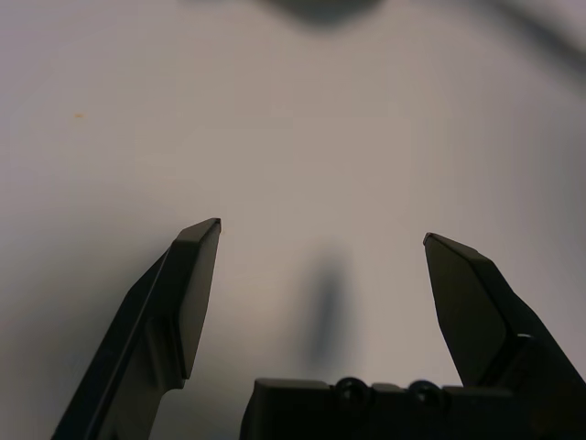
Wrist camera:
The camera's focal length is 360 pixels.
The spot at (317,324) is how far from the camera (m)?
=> About 0.19 m
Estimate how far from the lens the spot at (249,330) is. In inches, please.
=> About 7 in
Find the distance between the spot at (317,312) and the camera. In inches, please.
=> About 7 in
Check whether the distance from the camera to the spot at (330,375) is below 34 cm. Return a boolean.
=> True
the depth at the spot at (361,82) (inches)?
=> About 10 in
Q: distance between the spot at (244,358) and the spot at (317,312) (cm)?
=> About 4 cm
